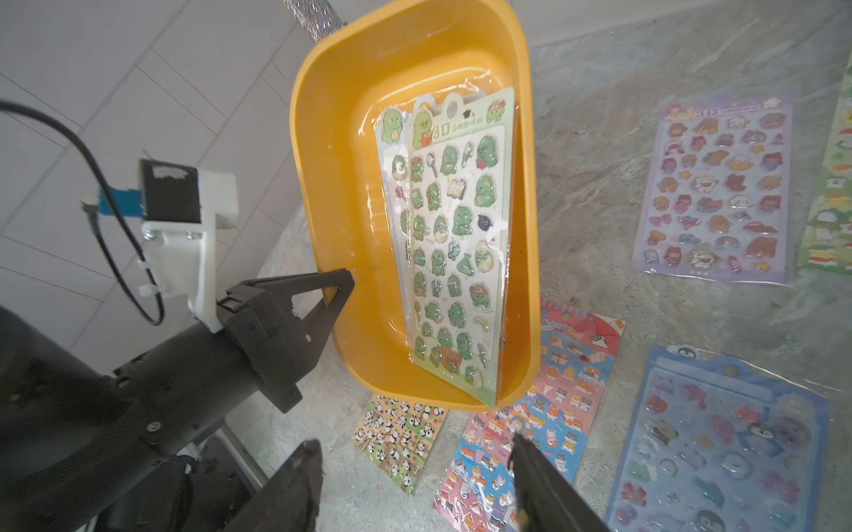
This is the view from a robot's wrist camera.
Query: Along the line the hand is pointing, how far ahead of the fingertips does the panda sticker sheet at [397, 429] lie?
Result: 16.8 centimeters.
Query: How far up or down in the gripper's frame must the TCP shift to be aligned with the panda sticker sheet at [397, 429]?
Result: Down by 20.1 centimeters.
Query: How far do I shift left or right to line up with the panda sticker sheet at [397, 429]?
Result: Left by 2.0 centimeters.
